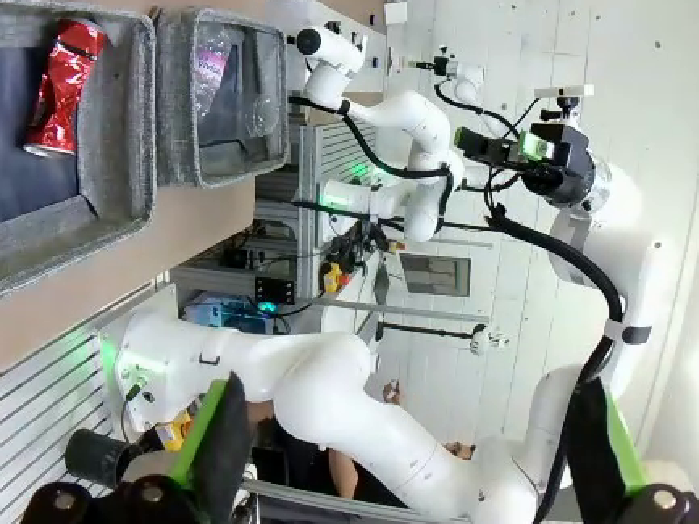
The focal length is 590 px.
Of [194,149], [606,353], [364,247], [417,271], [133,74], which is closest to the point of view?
[133,74]

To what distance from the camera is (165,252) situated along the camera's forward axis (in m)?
0.776

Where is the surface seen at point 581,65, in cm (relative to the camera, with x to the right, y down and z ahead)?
(139.7, -119.1, 322.8)

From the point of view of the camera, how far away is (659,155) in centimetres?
321.1

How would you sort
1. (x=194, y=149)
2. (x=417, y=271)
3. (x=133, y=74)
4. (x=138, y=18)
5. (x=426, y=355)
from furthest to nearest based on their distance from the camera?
(x=426, y=355) > (x=417, y=271) > (x=194, y=149) > (x=133, y=74) > (x=138, y=18)

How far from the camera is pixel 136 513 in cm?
9.7

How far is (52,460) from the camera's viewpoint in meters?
0.757

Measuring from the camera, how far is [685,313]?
3.334 meters

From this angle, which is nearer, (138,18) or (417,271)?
(138,18)

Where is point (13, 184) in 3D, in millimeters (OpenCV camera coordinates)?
(-308, -68, 475)

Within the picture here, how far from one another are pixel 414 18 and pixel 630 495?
3.705 m

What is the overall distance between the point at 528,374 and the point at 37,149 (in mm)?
3507

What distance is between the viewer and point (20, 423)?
0.692 metres

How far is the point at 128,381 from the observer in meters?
0.896

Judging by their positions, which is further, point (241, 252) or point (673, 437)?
point (673, 437)

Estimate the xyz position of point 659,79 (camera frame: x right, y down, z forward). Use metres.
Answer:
(1.878, -1.109, 3.117)

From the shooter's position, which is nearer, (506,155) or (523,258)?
(506,155)

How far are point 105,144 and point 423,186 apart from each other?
4.638 feet

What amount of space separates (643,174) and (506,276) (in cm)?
106.9

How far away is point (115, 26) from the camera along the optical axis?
527mm

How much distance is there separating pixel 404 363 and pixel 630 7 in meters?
2.689

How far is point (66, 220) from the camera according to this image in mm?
555

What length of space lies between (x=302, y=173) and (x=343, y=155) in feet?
1.347
